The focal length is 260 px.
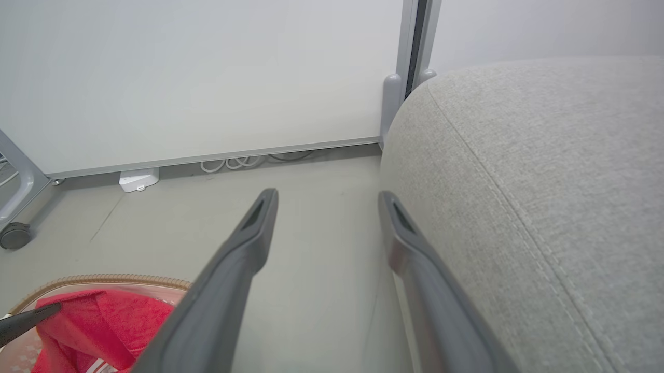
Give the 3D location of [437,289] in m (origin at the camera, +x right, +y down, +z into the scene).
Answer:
(0.028, 0.027, 0.065)

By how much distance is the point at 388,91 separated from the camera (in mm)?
580

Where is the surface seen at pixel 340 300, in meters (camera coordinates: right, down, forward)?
(0.017, 0.206, 0.446)

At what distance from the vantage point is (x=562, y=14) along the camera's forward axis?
0.495 metres

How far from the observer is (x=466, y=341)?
0.178 ft

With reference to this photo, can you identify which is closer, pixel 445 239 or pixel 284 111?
pixel 445 239

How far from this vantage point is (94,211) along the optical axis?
2.100 ft

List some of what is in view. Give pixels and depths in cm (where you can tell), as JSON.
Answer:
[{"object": "small white box", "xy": [138, 181], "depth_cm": 68.2}, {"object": "dark caster wheel", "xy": [15, 236]}, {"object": "plain white wall panel", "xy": [207, 78], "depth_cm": 52.3}]

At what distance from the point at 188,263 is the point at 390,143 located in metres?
0.465

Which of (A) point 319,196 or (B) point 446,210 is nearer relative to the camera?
(B) point 446,210

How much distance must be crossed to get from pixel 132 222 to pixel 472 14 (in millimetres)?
887

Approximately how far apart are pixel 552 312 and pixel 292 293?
40.8 cm

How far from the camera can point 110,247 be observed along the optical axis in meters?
0.555

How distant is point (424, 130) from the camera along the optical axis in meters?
0.263

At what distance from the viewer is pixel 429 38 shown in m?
0.516

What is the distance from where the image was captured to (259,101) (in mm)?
570

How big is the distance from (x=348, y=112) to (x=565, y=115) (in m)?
0.463

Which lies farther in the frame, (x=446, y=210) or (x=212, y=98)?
(x=212, y=98)
